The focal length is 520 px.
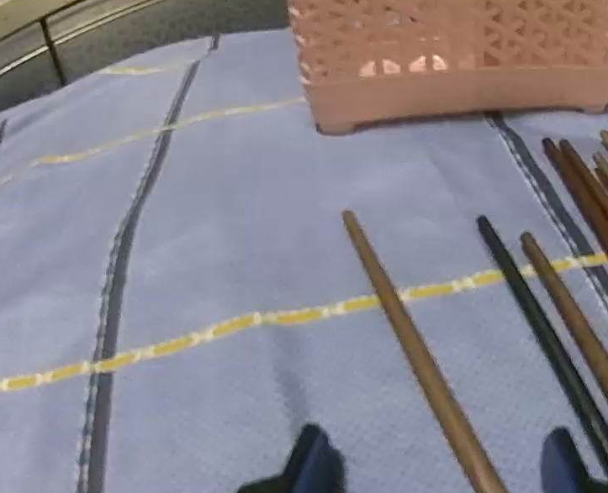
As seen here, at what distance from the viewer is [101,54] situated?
56.9 cm

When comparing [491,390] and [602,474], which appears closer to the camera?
[602,474]

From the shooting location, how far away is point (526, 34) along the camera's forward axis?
0.201m

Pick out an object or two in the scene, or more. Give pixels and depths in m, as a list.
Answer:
- blue cloth (89, 260): 0.197 m
- single brown chopstick (444, 396): 0.125 m
- pink perforated basket (460, 1): 0.194 m

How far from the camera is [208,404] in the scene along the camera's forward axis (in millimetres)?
138

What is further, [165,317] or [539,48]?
[539,48]

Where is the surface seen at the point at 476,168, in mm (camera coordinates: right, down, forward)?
(68, -33, 199)

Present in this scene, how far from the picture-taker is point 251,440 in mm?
127

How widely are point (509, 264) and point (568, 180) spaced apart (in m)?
0.056

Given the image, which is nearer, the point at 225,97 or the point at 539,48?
the point at 539,48

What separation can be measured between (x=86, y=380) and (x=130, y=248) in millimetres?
60

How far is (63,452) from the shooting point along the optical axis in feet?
0.440

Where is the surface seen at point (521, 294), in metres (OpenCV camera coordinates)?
(0.065, 0.014, 0.145)

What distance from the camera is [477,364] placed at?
131mm

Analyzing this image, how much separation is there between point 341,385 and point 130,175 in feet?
0.528

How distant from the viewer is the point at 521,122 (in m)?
0.222

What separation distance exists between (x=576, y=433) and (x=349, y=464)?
58mm

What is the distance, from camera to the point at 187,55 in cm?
39.0
